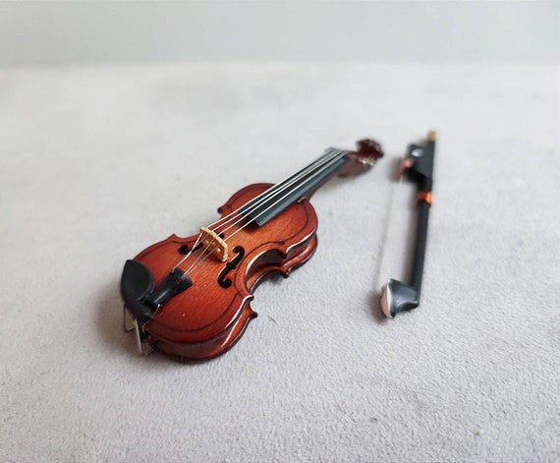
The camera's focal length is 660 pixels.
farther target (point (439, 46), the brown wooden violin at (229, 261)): point (439, 46)
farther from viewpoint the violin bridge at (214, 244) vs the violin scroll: violin scroll
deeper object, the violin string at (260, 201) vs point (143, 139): point (143, 139)
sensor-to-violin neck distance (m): 0.16
